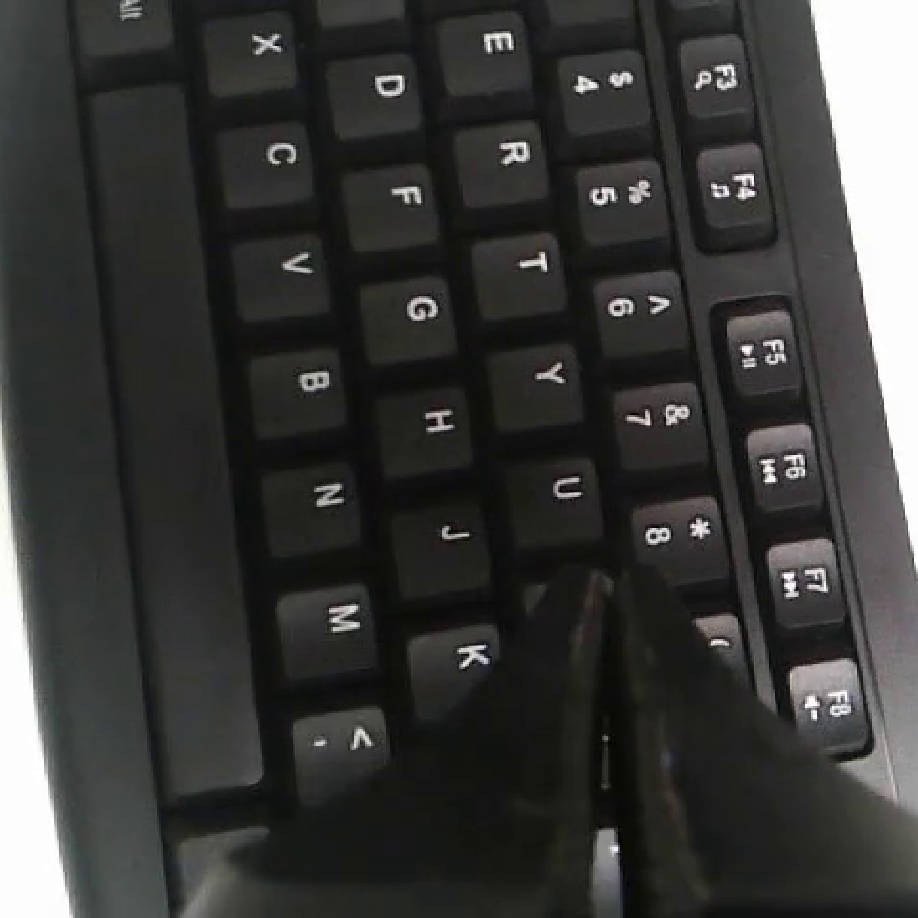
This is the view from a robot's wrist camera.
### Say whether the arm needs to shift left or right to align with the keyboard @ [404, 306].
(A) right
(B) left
B

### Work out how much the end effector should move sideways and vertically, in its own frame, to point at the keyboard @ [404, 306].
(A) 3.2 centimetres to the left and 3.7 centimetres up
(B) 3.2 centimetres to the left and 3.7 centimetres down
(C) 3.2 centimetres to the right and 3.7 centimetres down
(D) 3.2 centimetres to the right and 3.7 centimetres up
A

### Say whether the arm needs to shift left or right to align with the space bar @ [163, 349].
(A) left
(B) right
A

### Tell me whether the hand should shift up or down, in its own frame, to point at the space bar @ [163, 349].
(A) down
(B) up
B

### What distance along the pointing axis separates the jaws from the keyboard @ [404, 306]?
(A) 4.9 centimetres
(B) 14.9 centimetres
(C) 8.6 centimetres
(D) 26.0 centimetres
A

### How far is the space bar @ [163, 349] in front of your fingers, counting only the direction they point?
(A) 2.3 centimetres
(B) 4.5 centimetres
B

